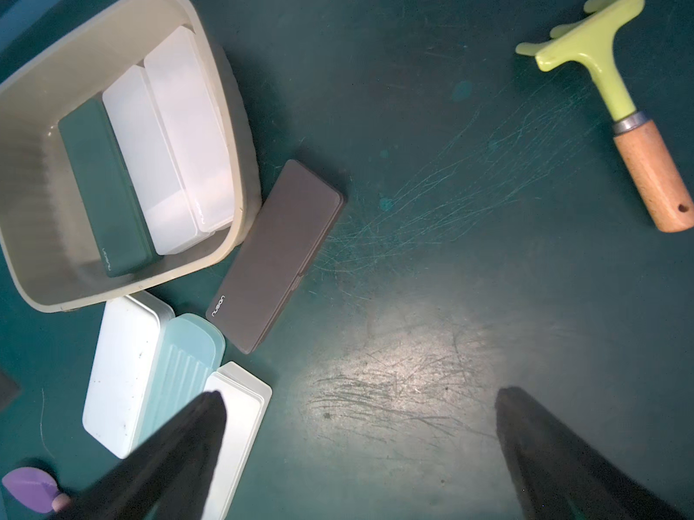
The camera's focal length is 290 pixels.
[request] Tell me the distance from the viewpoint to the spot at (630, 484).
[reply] I'd say 59 millimetres.
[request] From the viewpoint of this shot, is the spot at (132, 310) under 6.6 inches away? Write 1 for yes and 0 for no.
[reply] 0
